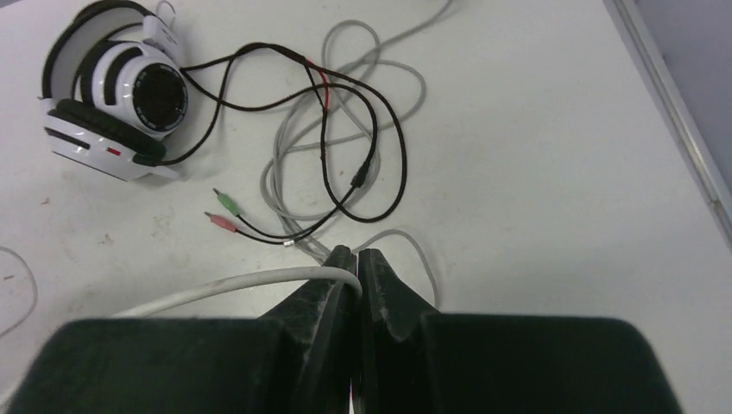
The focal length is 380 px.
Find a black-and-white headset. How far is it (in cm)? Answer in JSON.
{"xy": [108, 128], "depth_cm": 33.2}
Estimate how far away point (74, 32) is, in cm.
42.1
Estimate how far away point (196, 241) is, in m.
0.396
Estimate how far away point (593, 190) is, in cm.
35.3
